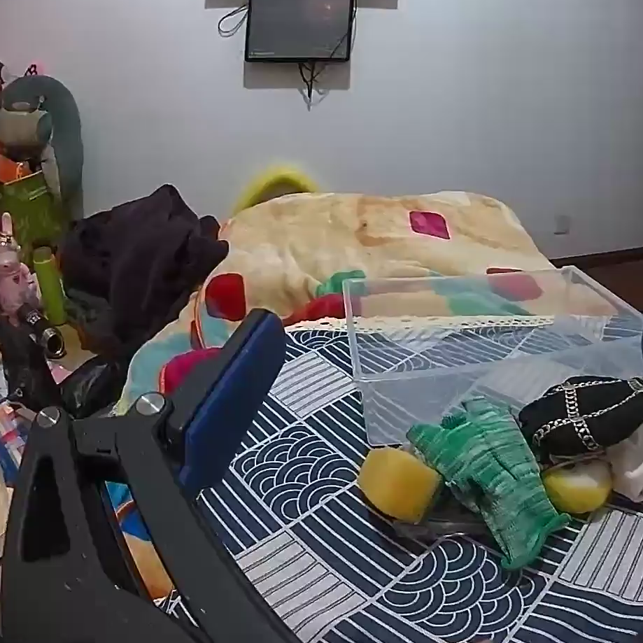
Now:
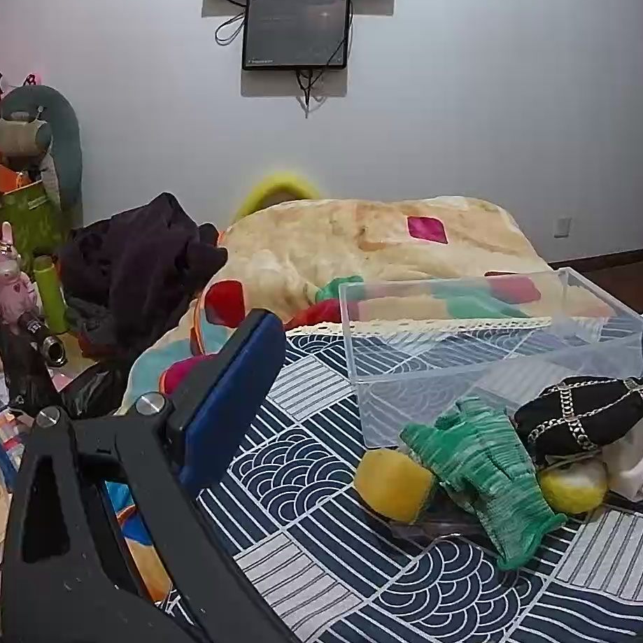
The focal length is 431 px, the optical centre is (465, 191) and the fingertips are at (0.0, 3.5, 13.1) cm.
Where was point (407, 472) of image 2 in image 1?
[412, 471]
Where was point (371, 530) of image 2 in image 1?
[375, 528]
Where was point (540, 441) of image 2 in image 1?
[545, 441]
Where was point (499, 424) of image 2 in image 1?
[505, 423]
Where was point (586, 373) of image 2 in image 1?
[589, 372]
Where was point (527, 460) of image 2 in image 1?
[531, 459]
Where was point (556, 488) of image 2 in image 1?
[560, 488]
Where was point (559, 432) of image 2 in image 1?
[564, 432]
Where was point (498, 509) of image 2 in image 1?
[503, 508]
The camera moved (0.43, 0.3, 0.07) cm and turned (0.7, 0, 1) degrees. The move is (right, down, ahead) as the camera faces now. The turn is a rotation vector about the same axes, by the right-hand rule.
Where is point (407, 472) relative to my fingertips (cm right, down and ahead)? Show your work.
In image 1: (412, 471)
Lens distortion: noticeable, but triangulation still works here
Without the rotation = (412, 471) rotated by (-0.7, 0, -1) degrees = (417, 479)
Shift in x = 417 - 407 = 10 px
Pixels from centre = 417 - 465 = -48 px
Depth = (focal length × move right - pixels from centre × move ahead) / shift = (431 × 0.43 - (-48) × 0.07) / 10 = (185.33 - (-3.36)) / 10 = 188.69 / 10 = 18.9 cm
Right of the camera ≈ -3.0 cm
Down from the camera ≈ 14.7 cm
From the fingertips = (right, down, depth) - fingertips = (-3.0, 14.7, 18.9) - (0.0, 3.5, 13.1) = (-3.0, 11.2, 5.8) cm
Between the fingers? no
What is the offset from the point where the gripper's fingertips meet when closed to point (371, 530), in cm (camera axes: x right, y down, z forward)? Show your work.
In image 1: (375, 528)
Lens distortion: too large to triangulate
Depth ≈ 19.8 cm
Right of the camera ≈ -5.7 cm
Down from the camera ≈ 20.7 cm
From the fingertips = (right, down, depth) - fingertips = (-5.7, 20.7, 19.8) - (0.0, 3.5, 13.1) = (-5.7, 17.2, 6.7) cm
Between the fingers? no
